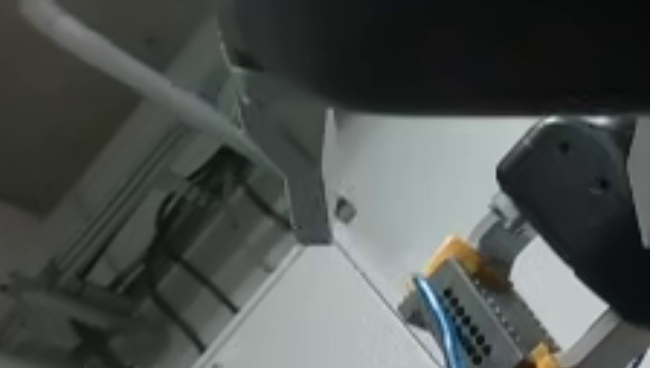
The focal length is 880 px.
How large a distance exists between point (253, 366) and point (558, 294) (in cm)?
53.9

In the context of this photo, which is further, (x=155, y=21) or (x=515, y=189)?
(x=155, y=21)

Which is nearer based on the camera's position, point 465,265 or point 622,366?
point 622,366

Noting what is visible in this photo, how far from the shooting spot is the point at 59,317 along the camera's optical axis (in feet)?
6.418

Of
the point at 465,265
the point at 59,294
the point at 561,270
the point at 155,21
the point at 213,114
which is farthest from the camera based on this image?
the point at 155,21

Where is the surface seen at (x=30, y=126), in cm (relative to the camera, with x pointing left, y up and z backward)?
(77.9, 15.5, -246.7)

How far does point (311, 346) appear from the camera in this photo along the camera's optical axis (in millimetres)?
1476

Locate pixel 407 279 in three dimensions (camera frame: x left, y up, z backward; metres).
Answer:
(-0.152, -0.177, -1.620)

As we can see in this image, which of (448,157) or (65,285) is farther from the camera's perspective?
(65,285)

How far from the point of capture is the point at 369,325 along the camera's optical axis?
55.84 inches

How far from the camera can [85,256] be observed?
1.939 meters

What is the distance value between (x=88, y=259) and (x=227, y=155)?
1.196ft

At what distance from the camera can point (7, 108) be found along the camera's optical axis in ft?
7.908

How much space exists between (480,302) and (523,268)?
1.337m

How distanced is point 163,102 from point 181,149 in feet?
0.813

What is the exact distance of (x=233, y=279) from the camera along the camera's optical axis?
1.989 m

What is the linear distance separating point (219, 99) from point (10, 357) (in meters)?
0.689

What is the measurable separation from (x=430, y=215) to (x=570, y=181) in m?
1.512

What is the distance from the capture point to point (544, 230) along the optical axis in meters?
0.236

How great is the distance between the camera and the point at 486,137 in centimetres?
172.2

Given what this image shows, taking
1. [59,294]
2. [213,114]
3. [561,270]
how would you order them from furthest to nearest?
[59,294]
[213,114]
[561,270]

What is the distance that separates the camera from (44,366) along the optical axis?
197.7 cm

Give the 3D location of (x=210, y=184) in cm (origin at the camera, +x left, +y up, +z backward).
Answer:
(24.8, 0.0, -196.7)
